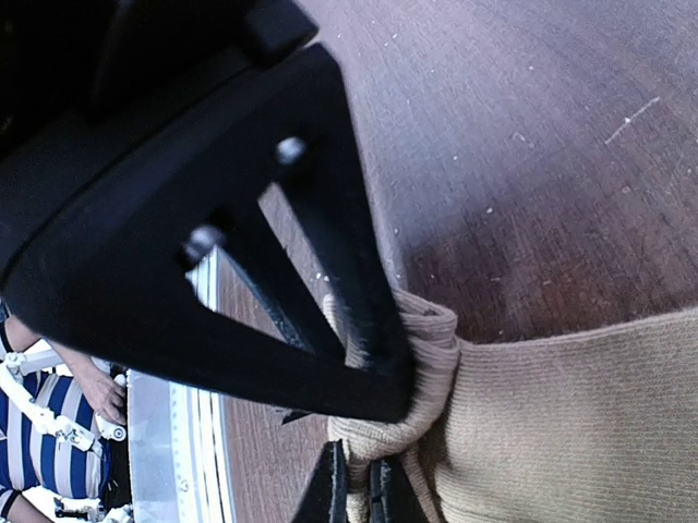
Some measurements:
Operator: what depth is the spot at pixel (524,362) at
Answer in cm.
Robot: around 7.6 cm
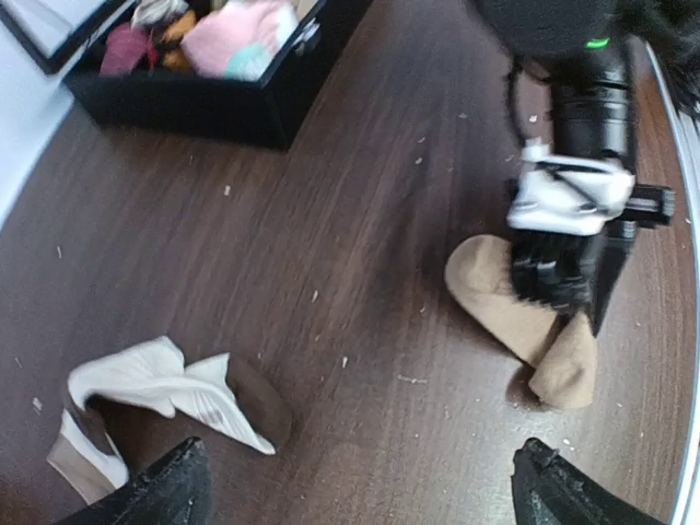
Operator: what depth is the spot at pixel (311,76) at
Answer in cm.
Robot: around 27.4 cm
